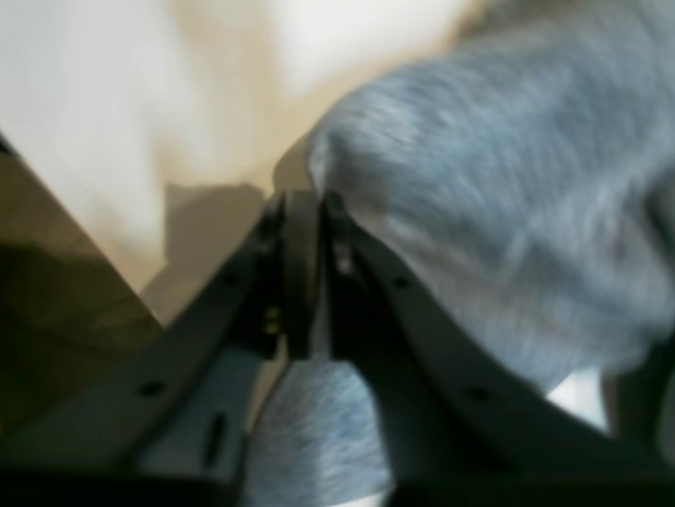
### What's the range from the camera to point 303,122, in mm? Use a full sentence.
In camera coordinates, point 303,122 has a depth of 142 millimetres.

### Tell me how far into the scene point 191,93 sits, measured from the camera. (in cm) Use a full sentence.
From the viewpoint of this photo, point 191,93 is 14.3 centimetres away.

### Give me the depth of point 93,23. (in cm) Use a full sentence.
The depth of point 93,23 is 14.1 centimetres.

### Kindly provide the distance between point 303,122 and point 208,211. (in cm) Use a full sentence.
The estimated distance from point 208,211 to point 303,122 is 5.0 centimetres.

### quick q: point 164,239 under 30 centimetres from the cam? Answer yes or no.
Yes.

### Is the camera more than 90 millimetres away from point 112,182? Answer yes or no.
Yes.

